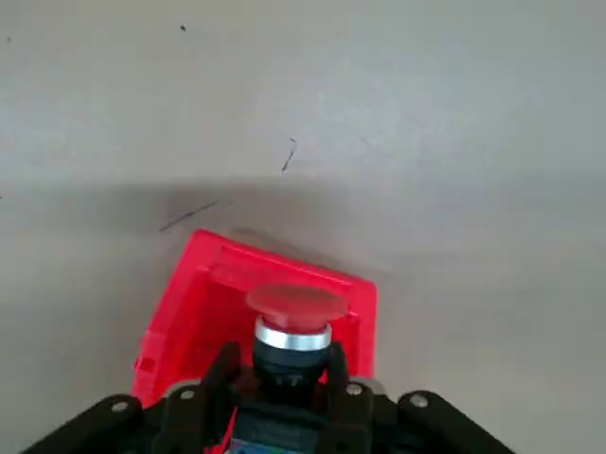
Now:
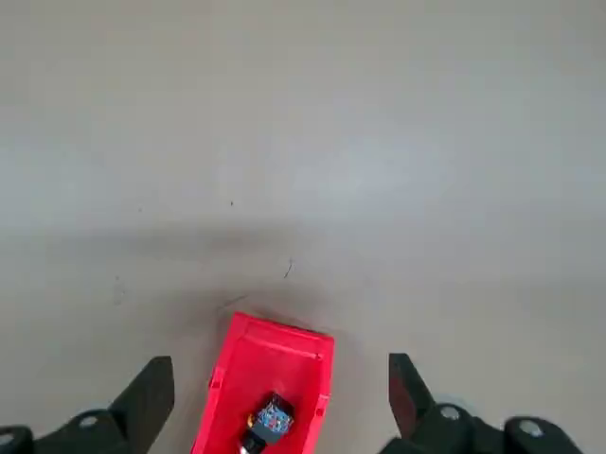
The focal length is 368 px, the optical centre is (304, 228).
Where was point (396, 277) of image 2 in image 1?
[489, 177]
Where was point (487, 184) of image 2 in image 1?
out of view
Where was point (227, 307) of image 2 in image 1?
[184, 225]
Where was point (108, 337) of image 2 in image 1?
out of view
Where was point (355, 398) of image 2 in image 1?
[402, 382]
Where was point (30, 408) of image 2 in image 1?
out of view
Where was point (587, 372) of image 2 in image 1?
out of view
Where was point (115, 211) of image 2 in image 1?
out of view
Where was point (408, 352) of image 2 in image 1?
[498, 309]
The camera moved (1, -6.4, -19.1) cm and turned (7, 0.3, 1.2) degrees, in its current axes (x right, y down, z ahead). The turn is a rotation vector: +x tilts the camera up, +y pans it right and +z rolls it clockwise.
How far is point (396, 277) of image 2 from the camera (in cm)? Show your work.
In image 1: (489, 177)
Lens distortion: small
Corrected for the turn = (489, 177) rotated by (-7, -0.3, -1.2) degrees = (484, 219)
Parallax in x = 484 - 396 = 88 px
Pixels from centre = 484 - 304 = 180 px
Depth = (focal length * move right - pixels from centre * move ahead) / parallax = (368 * 1 - 180 * (-19.1)) / 88 = (368 - (-3438)) / 88 = 3806 / 88 = 43.2 cm
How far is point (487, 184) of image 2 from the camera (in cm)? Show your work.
In image 1: out of view, so can't triangulate
Depth by eye ≈ 42.4 cm
